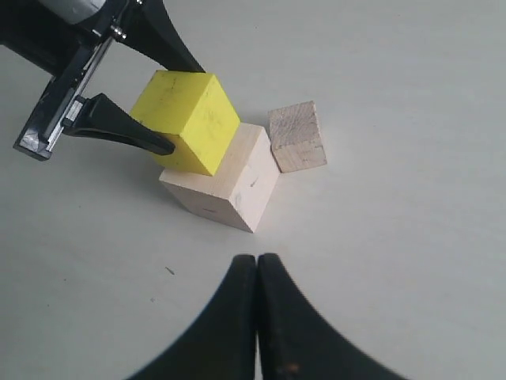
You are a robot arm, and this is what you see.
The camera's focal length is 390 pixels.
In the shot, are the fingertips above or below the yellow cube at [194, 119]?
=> In the shot, the fingertips are below the yellow cube at [194, 119].
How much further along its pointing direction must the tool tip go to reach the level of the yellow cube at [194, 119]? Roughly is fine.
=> That'd be 19 cm.
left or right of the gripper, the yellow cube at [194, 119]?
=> The yellow cube at [194, 119]? left.
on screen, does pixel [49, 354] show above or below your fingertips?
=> In the picture, pixel [49, 354] is below the fingertips.
